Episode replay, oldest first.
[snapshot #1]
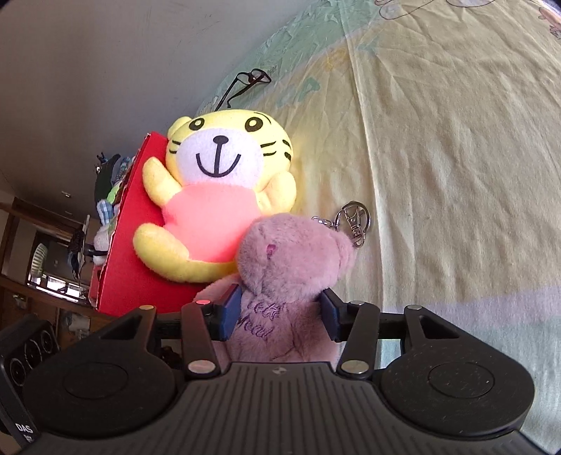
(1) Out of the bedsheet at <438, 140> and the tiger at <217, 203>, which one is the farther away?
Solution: Of the bedsheet at <438, 140> and the tiger at <217, 203>, the camera is farther from the tiger.
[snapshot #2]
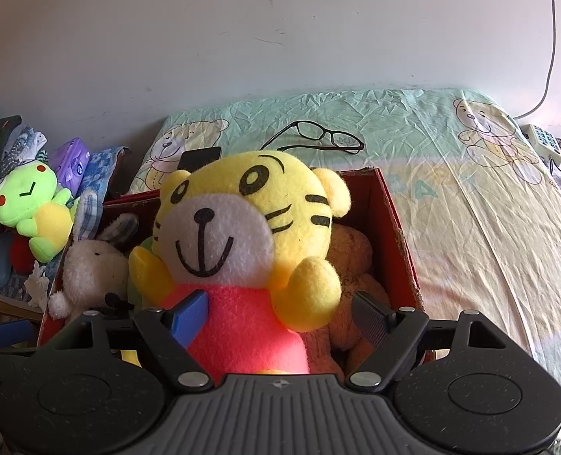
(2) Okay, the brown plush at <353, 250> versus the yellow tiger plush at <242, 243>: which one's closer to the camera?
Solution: Looking at the brown plush at <353, 250> and the yellow tiger plush at <242, 243>, what sits nearer the lens is the yellow tiger plush.
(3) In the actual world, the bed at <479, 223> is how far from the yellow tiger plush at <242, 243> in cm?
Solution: The straight-line distance between the bed at <479, 223> and the yellow tiger plush at <242, 243> is 33.6 centimetres.
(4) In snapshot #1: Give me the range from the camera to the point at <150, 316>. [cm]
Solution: The camera is separated from the point at <150, 316> by 7.7 centimetres.
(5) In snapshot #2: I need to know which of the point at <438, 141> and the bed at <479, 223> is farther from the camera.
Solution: Looking at the point at <438, 141> and the bed at <479, 223>, the one further back is the point at <438, 141>.
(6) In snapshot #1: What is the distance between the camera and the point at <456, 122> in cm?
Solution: The distance between the camera and the point at <456, 122> comes out to 13.1 centimetres.
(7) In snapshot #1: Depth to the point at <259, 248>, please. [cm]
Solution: The z-distance from the camera to the point at <259, 248> is 12.8 centimetres.
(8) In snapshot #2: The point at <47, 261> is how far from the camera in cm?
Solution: The point at <47, 261> lies at roughly 36.5 centimetres from the camera.
